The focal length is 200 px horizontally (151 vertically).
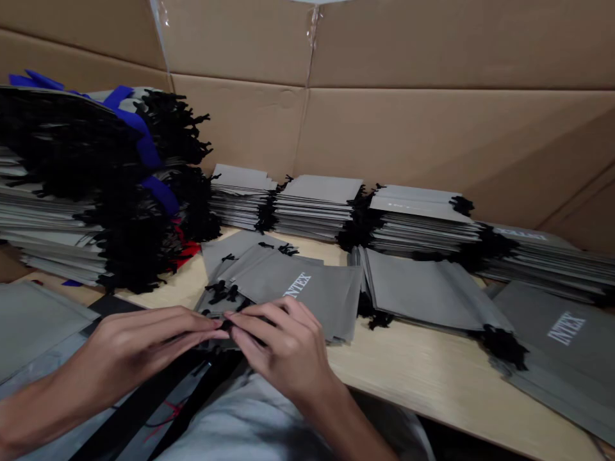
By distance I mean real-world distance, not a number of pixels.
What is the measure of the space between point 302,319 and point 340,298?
0.11 m

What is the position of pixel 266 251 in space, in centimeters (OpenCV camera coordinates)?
(-9.3, 6.1, 43.9)

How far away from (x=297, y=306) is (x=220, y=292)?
118 millimetres

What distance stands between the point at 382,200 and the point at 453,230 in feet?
0.53

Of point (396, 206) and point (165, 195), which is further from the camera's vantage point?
point (396, 206)

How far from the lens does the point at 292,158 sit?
0.66m

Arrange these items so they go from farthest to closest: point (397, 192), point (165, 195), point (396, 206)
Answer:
1. point (397, 192)
2. point (396, 206)
3. point (165, 195)

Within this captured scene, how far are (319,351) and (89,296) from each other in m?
0.37

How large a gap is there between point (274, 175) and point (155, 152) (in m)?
0.47

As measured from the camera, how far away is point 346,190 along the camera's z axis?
0.53 m

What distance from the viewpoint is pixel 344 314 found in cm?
30.8

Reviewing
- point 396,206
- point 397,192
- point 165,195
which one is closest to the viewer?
point 165,195

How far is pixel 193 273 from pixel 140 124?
326 mm

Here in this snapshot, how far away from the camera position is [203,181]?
0.40m

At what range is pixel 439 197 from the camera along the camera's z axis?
1.846ft

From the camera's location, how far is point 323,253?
1.644 feet

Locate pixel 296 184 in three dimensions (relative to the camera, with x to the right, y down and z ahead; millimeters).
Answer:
(-35, -168, 558)

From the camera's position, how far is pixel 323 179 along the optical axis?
0.60 metres

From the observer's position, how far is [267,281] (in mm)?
337

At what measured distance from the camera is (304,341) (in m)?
0.21

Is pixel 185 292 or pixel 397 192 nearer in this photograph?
pixel 185 292

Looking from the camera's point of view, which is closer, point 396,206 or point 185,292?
point 185,292

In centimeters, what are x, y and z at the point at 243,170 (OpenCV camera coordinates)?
(-21.5, -26.9, 64.7)
